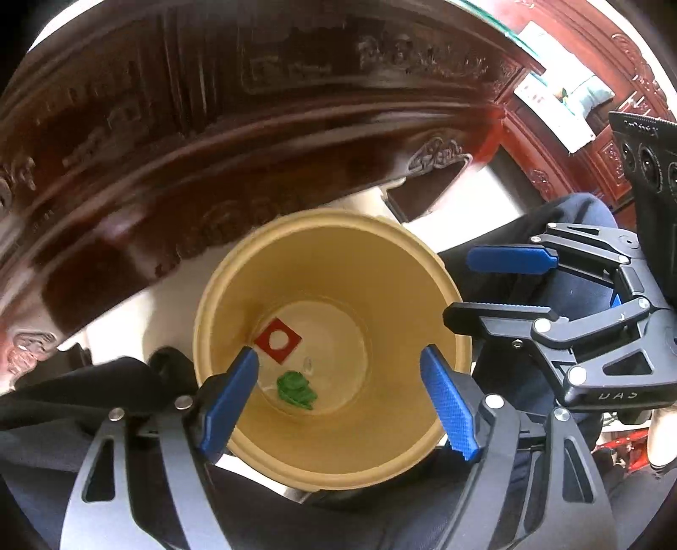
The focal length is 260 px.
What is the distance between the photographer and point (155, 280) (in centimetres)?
20.0

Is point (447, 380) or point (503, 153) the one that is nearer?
point (447, 380)

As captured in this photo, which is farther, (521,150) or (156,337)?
(521,150)

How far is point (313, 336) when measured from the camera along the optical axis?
18.61 inches

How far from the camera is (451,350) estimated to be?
0.27m

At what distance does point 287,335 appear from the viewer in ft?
1.52

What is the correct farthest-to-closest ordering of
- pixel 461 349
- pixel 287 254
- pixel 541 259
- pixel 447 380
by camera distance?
pixel 287 254
pixel 461 349
pixel 541 259
pixel 447 380

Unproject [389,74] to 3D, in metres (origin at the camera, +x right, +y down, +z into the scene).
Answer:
(0.043, -0.184, 0.173)

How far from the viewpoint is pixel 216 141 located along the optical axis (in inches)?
5.81

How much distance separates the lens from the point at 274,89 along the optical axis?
140 mm

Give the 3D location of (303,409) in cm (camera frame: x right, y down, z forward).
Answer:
(-6.5, 22.7, 42.4)

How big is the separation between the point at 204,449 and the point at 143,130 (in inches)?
6.71

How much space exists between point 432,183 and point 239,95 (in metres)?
0.44

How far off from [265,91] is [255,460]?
0.921ft

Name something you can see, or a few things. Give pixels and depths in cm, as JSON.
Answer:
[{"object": "yellow bin", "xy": [422, 271], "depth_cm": 28.6}, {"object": "crumpled green paper ball", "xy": [296, 389], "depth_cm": 43.2}, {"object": "dark carved wooden table", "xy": [211, 127], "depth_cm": 13.7}]

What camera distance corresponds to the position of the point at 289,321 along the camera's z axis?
47.1cm

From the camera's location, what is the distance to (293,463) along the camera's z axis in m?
0.19

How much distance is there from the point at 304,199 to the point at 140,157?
0.16 meters
